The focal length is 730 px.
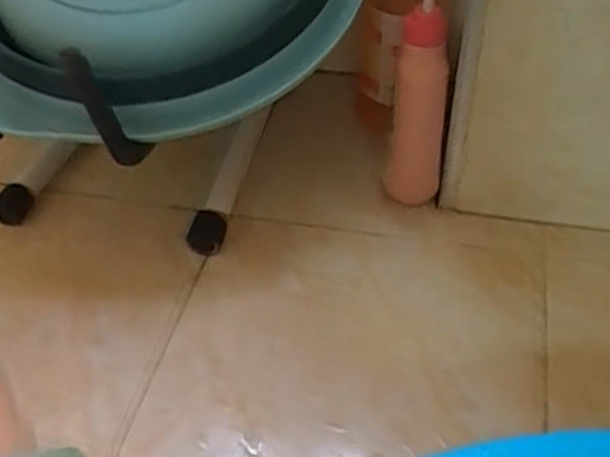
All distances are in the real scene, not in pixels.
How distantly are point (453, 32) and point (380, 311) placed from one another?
0.789 ft

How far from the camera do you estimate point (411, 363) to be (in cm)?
56.9

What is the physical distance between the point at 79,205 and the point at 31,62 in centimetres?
19.6

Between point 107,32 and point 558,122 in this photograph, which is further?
point 558,122

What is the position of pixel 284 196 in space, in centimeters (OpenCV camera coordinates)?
(-2.2, -3.3, 75.6)

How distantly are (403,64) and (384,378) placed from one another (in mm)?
273

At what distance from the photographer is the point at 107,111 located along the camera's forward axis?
0.55 meters

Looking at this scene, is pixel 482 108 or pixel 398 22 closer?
pixel 482 108

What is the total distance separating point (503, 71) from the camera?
60.5 cm

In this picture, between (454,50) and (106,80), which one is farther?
(454,50)

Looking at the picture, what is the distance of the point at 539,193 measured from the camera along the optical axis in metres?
0.67

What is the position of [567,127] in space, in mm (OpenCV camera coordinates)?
(222, -85, 622)

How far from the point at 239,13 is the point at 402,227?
24.9cm

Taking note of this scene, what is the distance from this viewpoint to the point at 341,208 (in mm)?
716

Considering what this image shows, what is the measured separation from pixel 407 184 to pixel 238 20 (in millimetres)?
237

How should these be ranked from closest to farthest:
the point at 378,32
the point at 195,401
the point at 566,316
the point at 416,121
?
1. the point at 195,401
2. the point at 566,316
3. the point at 416,121
4. the point at 378,32

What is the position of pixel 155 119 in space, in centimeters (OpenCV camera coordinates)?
(-11.4, -8.3, 55.8)

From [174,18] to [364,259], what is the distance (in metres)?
0.26

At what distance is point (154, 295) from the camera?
63.2 centimetres

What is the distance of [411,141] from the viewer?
2.243 ft

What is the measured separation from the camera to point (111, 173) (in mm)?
757

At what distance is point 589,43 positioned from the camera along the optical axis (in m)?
0.57

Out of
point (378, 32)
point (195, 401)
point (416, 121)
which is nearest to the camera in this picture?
point (195, 401)
